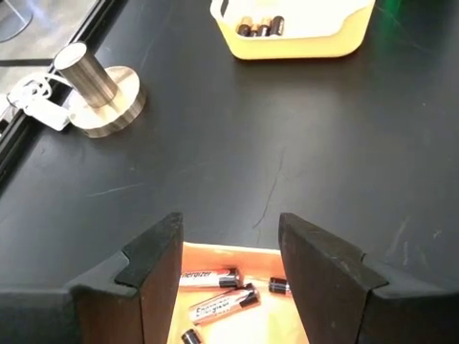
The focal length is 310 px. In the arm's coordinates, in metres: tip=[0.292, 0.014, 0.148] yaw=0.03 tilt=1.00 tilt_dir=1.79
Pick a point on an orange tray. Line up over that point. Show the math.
Orange tray: pixel (224, 257)
Spot straight below the gripper: (277, 317)
Gap right in the picture ≈ -0.032 m
Gap up in the picture ≈ 0.039 m
Picture right, in the arm's axes = (cos(yaw), sin(yaw)) = (cos(0.03), sin(0.03)) = (1.000, 0.030)
Picture up, in the arm's axes = (-sin(yaw), cos(yaw)) = (-0.030, 1.000)
Move = gap right · picture right + gap up · picture up = -0.032 · (1.000, 0.030) + 0.039 · (-0.030, 1.000) = (-0.033, 0.038) m
Goal = tip + move = (0.292, 0.014) + (-0.033, 0.038) = (0.259, 0.052) m
Distance to move = √((-0.033)² + 0.038²) = 0.050 m
Lined up before the move (within 0.02 m)? 0.050 ≥ 0.02, so no
